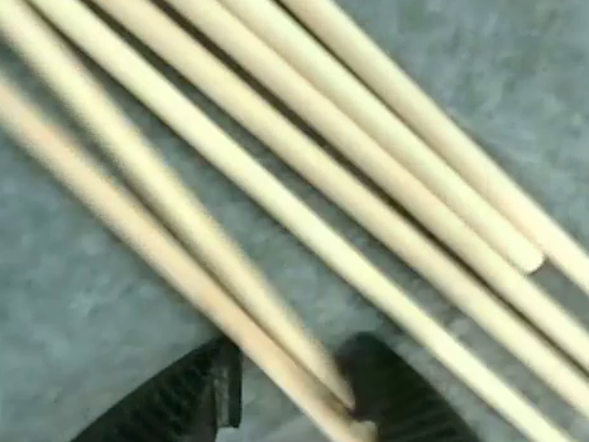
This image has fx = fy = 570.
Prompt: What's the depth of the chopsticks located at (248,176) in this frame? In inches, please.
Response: About 5.0 in.

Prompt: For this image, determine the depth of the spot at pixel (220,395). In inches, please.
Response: About 4.6 in.

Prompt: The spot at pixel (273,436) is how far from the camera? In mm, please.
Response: About 149 mm.

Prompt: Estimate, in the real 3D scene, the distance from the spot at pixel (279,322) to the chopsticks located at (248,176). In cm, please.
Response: About 3.5 cm.

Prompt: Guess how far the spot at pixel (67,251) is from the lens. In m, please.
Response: About 0.129 m.

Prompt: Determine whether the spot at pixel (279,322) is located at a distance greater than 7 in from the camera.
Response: No.

